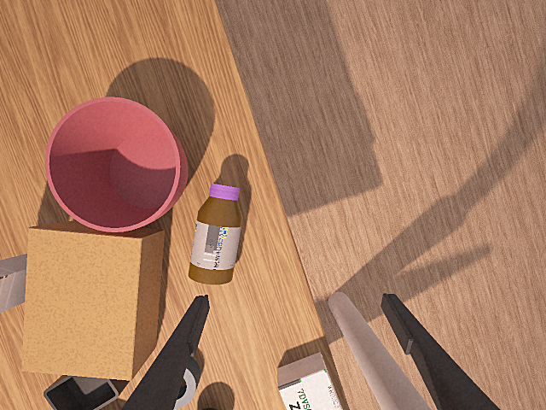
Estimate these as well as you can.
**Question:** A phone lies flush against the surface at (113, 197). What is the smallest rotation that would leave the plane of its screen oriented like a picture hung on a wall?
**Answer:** 19 degrees

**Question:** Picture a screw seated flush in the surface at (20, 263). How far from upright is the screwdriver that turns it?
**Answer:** 90 degrees

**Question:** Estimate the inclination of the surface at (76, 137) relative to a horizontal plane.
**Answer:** 81 degrees

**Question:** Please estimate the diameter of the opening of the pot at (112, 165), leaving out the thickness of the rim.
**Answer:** 10.9 cm

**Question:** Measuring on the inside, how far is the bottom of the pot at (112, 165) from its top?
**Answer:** 6.1 cm

